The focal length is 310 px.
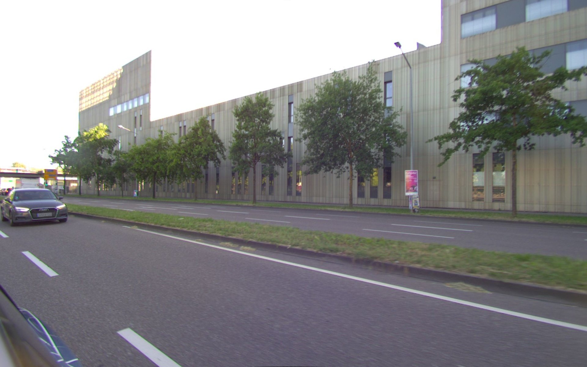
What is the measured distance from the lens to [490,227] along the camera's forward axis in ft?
41.0

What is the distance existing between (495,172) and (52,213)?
2745 centimetres

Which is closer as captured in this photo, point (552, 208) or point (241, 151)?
point (552, 208)

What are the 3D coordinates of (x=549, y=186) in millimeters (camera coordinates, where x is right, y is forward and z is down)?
(17722, 20771, 283)

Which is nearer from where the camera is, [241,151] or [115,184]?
[241,151]

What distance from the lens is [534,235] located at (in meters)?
9.77

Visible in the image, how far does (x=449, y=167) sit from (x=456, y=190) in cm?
185

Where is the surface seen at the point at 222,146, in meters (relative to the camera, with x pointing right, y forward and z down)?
(-8.20, 37.46, -4.22)

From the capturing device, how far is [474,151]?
23.6 meters

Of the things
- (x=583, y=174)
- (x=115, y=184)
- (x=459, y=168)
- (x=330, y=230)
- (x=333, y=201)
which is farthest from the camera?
(x=115, y=184)

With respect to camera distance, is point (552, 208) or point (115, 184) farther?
point (115, 184)

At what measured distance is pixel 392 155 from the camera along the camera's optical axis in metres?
22.6

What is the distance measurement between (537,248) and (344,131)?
1485 cm

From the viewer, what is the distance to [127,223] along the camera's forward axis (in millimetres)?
11384

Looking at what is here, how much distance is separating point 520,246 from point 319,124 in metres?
16.6

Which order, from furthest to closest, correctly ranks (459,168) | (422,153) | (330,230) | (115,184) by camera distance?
(115,184)
(422,153)
(459,168)
(330,230)

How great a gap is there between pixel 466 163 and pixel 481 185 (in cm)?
197

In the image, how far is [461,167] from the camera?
79.2 feet

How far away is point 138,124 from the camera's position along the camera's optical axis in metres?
60.2

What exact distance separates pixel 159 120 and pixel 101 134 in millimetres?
9842

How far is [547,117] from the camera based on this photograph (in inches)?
592

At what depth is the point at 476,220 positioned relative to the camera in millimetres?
16339

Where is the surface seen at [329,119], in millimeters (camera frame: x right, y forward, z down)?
(2796, 21200, -4237)
